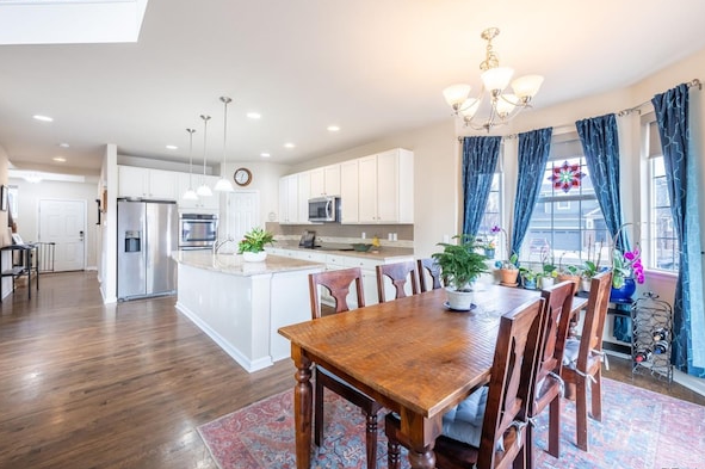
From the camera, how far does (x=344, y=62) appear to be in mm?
2444

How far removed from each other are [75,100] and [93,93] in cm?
38

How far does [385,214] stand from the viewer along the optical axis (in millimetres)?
4283

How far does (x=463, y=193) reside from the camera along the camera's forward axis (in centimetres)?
377

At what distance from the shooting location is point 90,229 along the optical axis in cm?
871

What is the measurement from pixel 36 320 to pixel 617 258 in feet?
21.8

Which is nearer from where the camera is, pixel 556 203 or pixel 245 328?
pixel 245 328

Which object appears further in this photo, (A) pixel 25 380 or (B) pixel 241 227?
(B) pixel 241 227

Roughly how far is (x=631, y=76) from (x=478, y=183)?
1573mm

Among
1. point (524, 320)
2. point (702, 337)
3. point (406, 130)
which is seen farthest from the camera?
point (406, 130)

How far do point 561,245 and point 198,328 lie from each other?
4322 millimetres

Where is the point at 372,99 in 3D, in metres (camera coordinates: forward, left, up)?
(3.19, -0.21, 1.40)

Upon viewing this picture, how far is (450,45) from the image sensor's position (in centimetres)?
219

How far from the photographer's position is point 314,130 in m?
4.27

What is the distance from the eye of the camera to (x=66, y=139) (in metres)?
4.73

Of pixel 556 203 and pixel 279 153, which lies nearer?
pixel 556 203

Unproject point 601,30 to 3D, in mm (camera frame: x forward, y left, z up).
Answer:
(2010, -1653, 1353)

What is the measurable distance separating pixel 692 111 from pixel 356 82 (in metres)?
2.65

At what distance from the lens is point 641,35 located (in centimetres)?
208

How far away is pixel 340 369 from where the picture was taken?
3.95 feet

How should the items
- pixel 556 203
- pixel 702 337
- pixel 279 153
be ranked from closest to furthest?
pixel 702 337 < pixel 556 203 < pixel 279 153

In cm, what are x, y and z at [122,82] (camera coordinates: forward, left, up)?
(283, 210, 139)

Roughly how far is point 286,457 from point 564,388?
179 cm
